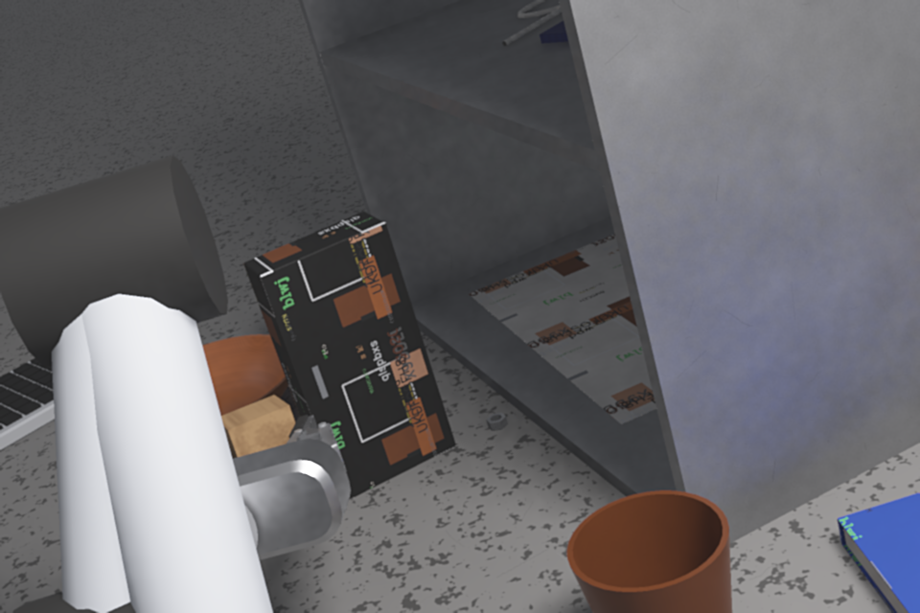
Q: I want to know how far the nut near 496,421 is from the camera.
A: 92.1 centimeters.
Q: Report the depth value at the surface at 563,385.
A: 93.3 centimeters.
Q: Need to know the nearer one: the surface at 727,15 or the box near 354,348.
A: The surface at 727,15.
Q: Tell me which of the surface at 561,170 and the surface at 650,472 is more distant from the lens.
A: The surface at 561,170.
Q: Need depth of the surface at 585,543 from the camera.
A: 64.8 centimeters.
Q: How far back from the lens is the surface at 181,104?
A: 221.3 centimeters.
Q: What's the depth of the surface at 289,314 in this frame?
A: 83.6 centimeters.
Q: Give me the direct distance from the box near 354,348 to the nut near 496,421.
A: 12.6 centimeters.
